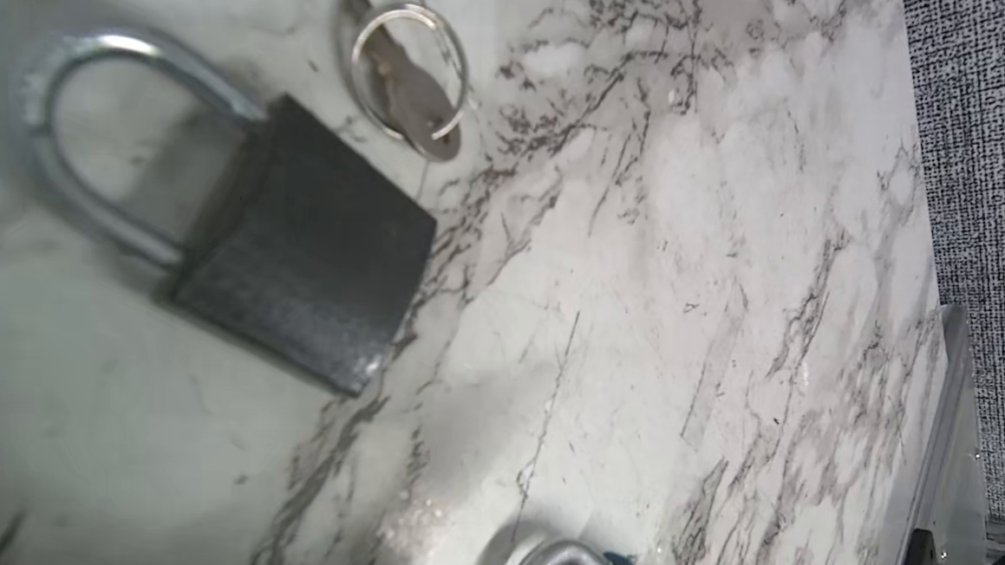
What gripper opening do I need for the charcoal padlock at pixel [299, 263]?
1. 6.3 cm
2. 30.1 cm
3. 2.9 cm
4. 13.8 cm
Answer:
3
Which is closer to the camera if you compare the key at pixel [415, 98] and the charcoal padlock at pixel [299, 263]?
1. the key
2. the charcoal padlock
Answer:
2
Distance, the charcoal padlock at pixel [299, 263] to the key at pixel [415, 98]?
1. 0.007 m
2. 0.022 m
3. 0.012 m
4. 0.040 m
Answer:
4
